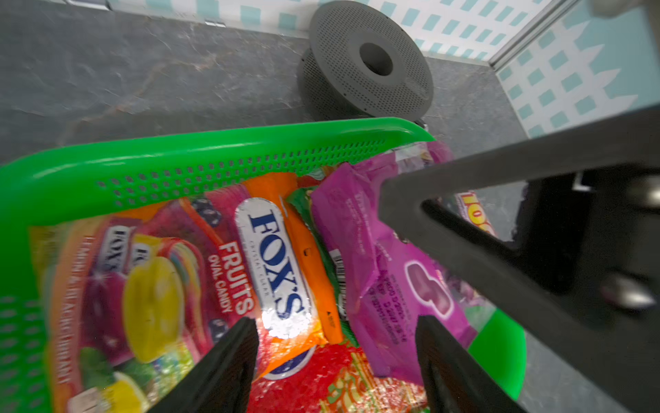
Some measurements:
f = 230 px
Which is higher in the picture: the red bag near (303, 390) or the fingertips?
The fingertips.
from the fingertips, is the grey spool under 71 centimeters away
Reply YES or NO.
YES.
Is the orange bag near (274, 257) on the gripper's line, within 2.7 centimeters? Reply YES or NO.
NO.
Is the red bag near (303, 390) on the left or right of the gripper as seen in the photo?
Left.
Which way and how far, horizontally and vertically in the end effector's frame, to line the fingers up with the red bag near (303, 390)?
Left by 2.2 centimeters, then down by 10.3 centimeters.
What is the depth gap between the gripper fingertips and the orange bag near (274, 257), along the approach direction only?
7.1 centimeters.
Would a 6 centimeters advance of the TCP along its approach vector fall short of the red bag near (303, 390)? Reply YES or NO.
NO.
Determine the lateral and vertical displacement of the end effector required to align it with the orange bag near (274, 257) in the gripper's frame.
Left by 4.3 centimeters, then down by 2.3 centimeters.
